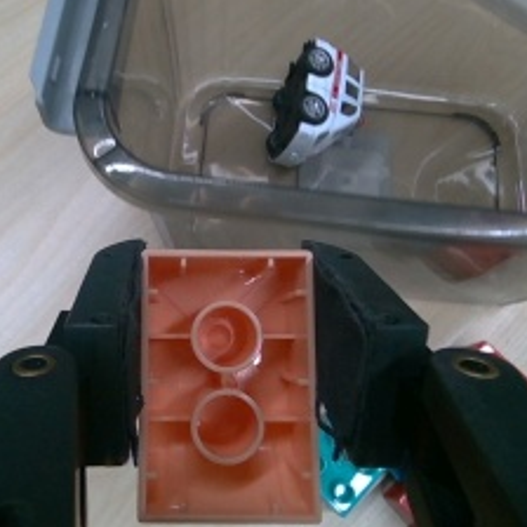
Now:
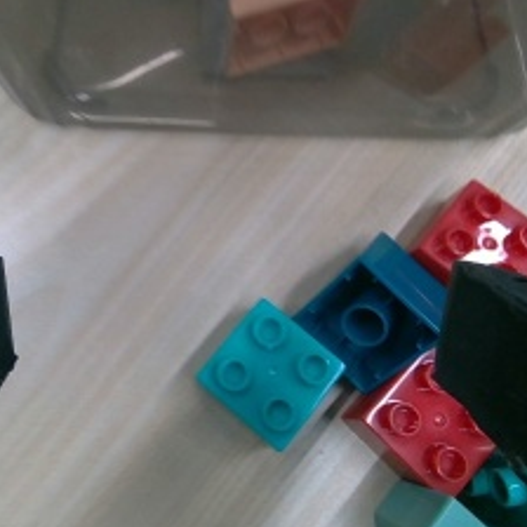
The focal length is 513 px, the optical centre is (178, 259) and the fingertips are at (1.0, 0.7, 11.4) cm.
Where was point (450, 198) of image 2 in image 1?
[469, 344]
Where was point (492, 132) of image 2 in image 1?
[502, 302]
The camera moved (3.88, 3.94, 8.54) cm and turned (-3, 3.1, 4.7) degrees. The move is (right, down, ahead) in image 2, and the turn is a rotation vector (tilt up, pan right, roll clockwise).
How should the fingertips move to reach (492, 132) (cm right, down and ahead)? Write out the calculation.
In image 1: (502, 302)
Lens distortion: small
Corrected for the turn = (502, 302) rotated by (3, -3.1, -4.7) degrees = (465, 249)
Shift in y = 249 − 132 = 117 px
Pixels from centre = 249 − 259 = -10 px
Depth = (focal length × move down − pixels from centre × move ahead) / shift = (513 × 3.94 − (-10) × 8.54) / 117 = (2021.22 − (-85.4)) / 117 = 2106.62 / 117 = 18.0 cm
Right of the camera ≈ 11.2 cm
Down from the camera ≈ -4.5 cm
Offset = (right, down, depth) − fingertips = (11.2, -4.5, 18.0) − (1.0, 0.7, 11.4) = (10.2, -5.2, 6.6) cm
Is that point where the fingertips would close? no
